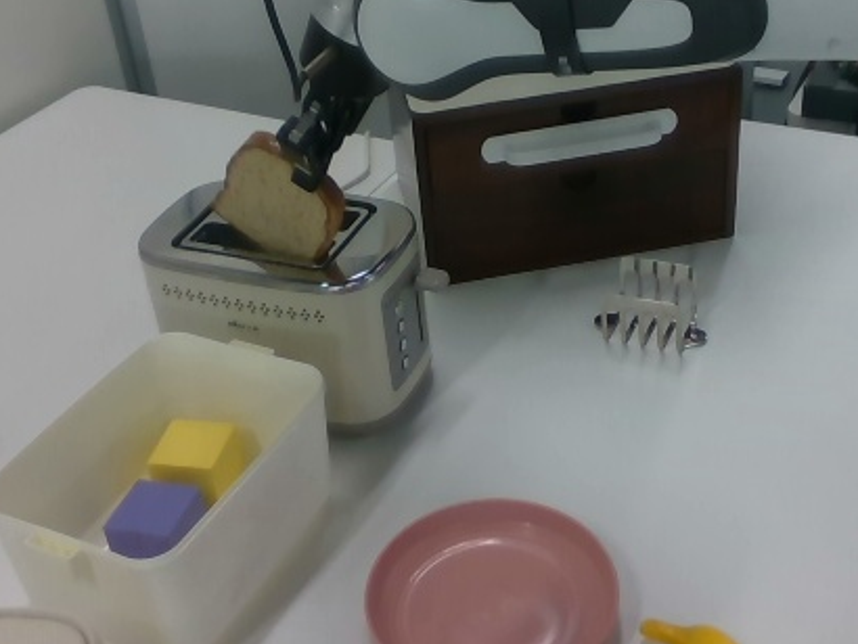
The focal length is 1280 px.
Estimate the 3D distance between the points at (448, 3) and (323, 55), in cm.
21.6
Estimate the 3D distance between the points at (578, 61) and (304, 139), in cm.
29.8
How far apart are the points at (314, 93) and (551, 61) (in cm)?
27.5
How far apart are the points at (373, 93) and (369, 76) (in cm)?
2.0
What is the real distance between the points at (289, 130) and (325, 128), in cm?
3.7
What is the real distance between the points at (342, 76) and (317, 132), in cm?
8.2
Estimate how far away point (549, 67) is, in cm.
73.9
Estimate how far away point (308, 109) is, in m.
0.968
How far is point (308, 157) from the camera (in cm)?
98.7
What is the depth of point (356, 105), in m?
1.008
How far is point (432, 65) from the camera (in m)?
0.764
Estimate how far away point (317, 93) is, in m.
0.959
